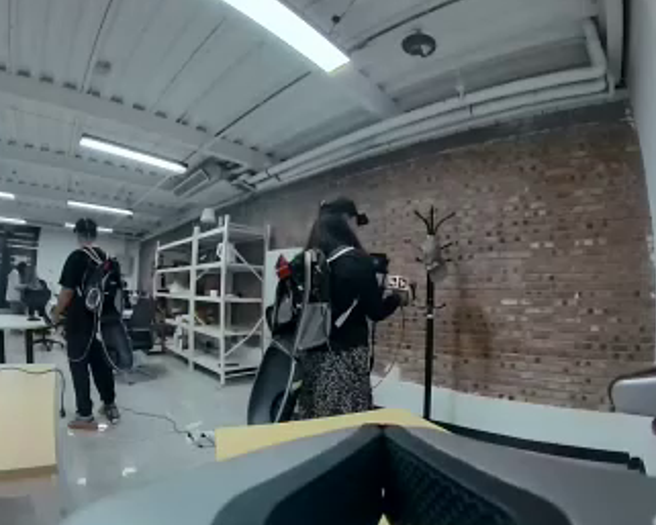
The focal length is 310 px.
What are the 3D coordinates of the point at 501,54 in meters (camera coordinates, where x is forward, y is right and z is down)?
(1.792, 1.211, -1.553)

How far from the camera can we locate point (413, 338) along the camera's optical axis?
2.51 m

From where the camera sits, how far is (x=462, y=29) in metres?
1.66

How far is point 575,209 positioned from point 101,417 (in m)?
4.04

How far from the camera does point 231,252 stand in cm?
380.8

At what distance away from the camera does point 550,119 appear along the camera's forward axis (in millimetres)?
1863

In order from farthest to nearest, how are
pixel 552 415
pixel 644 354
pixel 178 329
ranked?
1. pixel 178 329
2. pixel 552 415
3. pixel 644 354

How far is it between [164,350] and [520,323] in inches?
207.86

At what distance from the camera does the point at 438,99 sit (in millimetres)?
2497

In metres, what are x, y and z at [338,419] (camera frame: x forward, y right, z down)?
(0.889, 0.022, 0.486)

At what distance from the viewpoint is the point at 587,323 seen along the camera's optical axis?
159.1 centimetres

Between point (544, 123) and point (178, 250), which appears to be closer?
point (544, 123)

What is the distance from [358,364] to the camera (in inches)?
49.29

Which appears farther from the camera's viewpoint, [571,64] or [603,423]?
[571,64]

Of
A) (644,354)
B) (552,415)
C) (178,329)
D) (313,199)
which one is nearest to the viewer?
(644,354)

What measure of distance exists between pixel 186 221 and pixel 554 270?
530.4 cm

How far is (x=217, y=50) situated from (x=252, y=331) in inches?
118.45

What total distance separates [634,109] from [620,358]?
1.71 metres

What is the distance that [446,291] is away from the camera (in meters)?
2.36

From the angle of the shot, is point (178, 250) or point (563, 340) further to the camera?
point (178, 250)

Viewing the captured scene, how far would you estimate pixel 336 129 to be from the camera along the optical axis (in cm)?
326.7

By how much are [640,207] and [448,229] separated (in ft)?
4.72

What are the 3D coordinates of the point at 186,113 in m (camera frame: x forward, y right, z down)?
(3.006, -1.502, -1.554)
